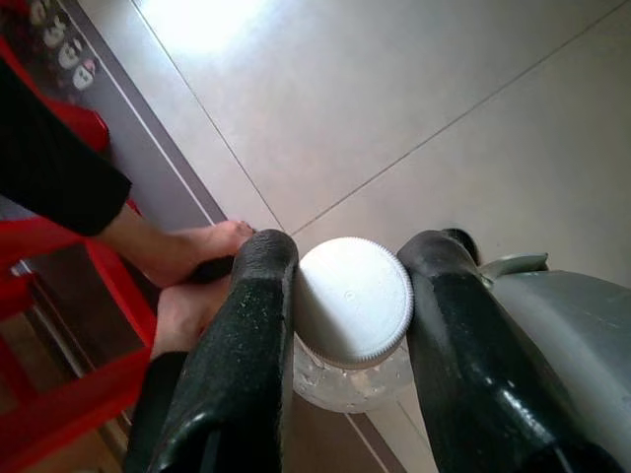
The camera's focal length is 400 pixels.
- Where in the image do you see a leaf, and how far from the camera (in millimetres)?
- Not found
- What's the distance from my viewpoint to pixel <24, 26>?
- 785 mm
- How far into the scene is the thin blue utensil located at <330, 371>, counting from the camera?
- Not visible
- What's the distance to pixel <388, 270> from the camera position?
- 87 mm
